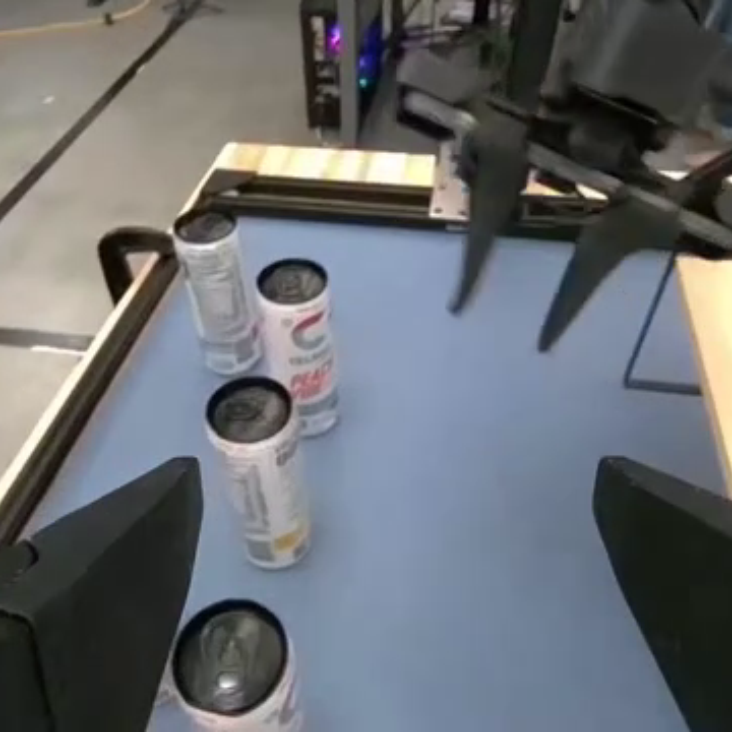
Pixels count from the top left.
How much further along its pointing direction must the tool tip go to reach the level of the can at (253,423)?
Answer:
29.7cm
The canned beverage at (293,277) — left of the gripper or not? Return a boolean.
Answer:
True
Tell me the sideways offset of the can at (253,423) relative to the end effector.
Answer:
Left: 6.7cm
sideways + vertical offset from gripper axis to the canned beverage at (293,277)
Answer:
Left: 4.7cm, then down: 5.2cm
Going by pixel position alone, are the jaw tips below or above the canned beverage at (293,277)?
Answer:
Below
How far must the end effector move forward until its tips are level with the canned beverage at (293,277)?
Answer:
42.1cm
